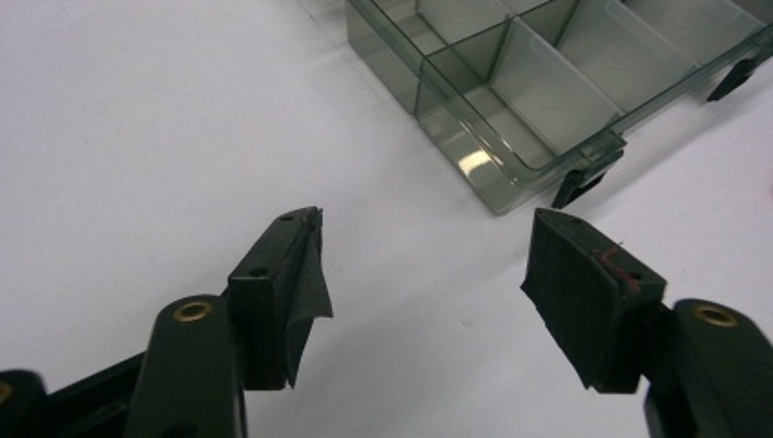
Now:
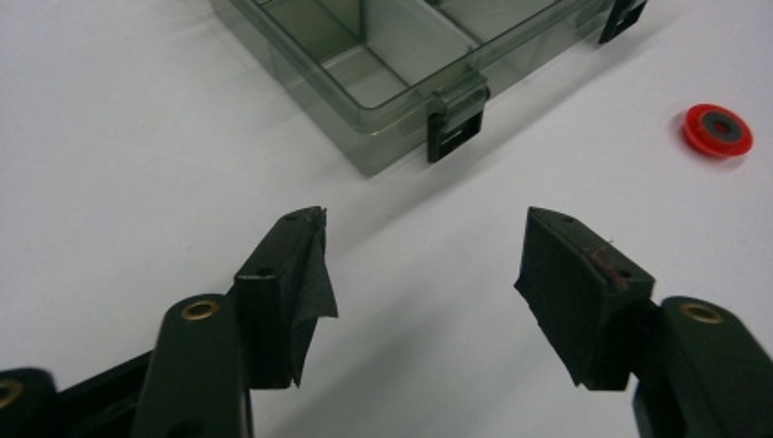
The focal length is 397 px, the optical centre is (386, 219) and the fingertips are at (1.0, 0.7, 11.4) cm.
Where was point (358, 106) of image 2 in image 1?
[523, 165]
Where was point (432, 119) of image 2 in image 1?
[572, 175]
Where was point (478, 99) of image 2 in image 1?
[614, 159]
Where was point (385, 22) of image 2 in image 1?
[519, 72]
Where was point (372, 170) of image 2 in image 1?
[504, 211]
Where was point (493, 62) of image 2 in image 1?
[630, 127]
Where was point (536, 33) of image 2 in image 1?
[667, 102]
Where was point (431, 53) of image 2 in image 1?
[567, 109]
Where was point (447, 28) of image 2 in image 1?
[594, 93]
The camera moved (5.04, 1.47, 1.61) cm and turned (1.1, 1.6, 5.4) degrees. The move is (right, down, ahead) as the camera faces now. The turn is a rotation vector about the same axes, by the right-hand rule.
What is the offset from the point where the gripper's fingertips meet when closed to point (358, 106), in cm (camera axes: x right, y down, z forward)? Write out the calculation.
Match in image 1: (523, 165)
Lens distortion: small
With the camera's turn undone = (523, 165) rotated by (-1.1, -1.6, -5.4) degrees = (505, 161)
Parallax in x = 505 - 358 = 147 px
Pixels from centre = 505 - 386 = 119 px
Depth = (focal length × move right - pixels from centre × move ahead) / parallax = (397 × 5.04 - 119 × 1.61) / 147 = (2000.88 - 191.59) / 147 = 1809.29 / 147 = 12.3 cm
Right of the camera = (x - centre x) × depth / focal length = (358 - 386) × 12.3 / 397 = -0.9 cm
Down from the camera = (y - centre y) × depth / focal length = (106 - 219) × 12.3 / 397 = -3.5 cm
Offset = (right, down, depth) - fingertips = (-0.9, -3.5, 12.3) - (1.0, 0.7, 11.4) = (-1.9, -4.2, 0.9) cm
Would closing now pinch that exact spot? no
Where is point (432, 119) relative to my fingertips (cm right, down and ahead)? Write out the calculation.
Match in image 1: (572, 175)
Lens distortion: small
With the camera's turn undone = (572, 175) rotated by (-1.1, -1.6, -5.4) degrees = (554, 167)
Parallax in x = 554 - 432 = 122 px
Pixels from centre = 554 - 386 = 168 px
Depth = (focal length × move right - pixels from centre × move ahead) / parallax = (397 × 5.04 - 168 × 1.61) / 122 = (2000.88 - 270.48) / 122 = 1730.4 / 122 = 14.2 cm
Right of the camera = (x - centre x) × depth / focal length = (432 - 386) × 14.2 / 397 = 1.6 cm
Down from the camera = (y - centre y) × depth / focal length = (119 - 219) × 14.2 / 397 = -3.6 cm
Offset = (right, down, depth) - fingertips = (1.6, -3.6, 14.2) - (1.0, 0.7, 11.4) = (0.6, -4.3, 2.8) cm
Would closing now pinch that exact spot? no
